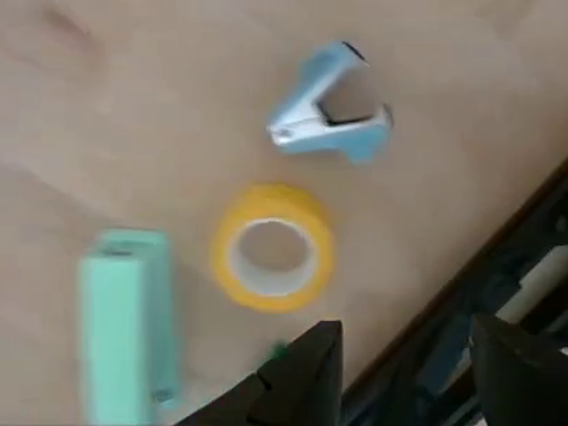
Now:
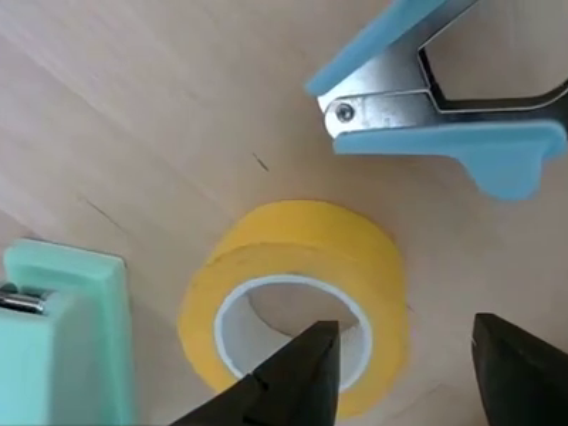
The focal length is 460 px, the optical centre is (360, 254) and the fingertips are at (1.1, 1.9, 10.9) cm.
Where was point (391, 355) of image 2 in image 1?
[326, 259]
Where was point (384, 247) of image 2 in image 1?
[314, 204]
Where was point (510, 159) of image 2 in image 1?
[362, 144]
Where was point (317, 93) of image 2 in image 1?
[268, 125]
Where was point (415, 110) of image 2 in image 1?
[317, 128]
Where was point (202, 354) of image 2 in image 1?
[223, 273]
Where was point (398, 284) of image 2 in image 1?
[324, 221]
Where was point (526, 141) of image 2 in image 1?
[368, 134]
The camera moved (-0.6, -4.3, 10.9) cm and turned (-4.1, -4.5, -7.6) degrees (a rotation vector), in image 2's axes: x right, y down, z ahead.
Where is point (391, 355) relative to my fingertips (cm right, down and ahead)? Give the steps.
In image 1: (326, 259)
Lens distortion: small
Without the rotation = (326, 259) rotated by (4.1, 4.5, 7.6) degrees = (364, 224)
Disparity in y = 224 - 355 = -131 px
Pixels from centre = 224 - 254 = -30 px
Depth = (focal length * move down - pixels from centre * move ahead) / disparity = (460 * (-4.3) - (-30) * 10.9) / (-131) = (-1978 - (-327)) / (-131) = -1651 / (-131) = 12.6 cm
Right of the camera = (x - centre x) * depth / focal length = (391 - 360) * 12.6 / 460 = 0.8 cm
Down from the camera = (y - centre y) * depth / focal length = (355 - 254) * 12.6 / 460 = 2.8 cm
Offset = (right, down, depth) - fingertips = (0.8, 2.8, 12.6) - (1.1, 1.9, 10.9) = (-0.3, 0.9, 1.7) cm
Would the fingertips close on that exact spot? maybe
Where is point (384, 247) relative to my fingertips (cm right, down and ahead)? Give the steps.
In image 1: (314, 204)
Lens distortion: small
Without the rotation = (314, 204) rotated by (4.1, 4.5, 7.6) degrees = (359, 167)
Disparity in y = 167 - 247 = -80 px
Pixels from centre = 167 - 254 = -87 px
Depth = (focal length * move down - pixels from centre * move ahead) / disparity = (460 * (-4.3) - (-87) * 10.9) / (-80) = (-1978 - (-948.3)) / (-80) = -1029.7 / (-80) = 12.9 cm
Right of the camera = (x - centre x) * depth / focal length = (384 - 360) * 12.9 / 460 = 0.7 cm
Down from the camera = (y - centre y) * depth / focal length = (247 - 254) * 12.9 / 460 = -0.2 cm
Offset = (right, down, depth) - fingertips = (0.7, -0.2, 12.9) - (1.1, 1.9, 10.9) = (-0.4, -2.1, 2.0) cm
Would the fingertips close on that exact spot? no
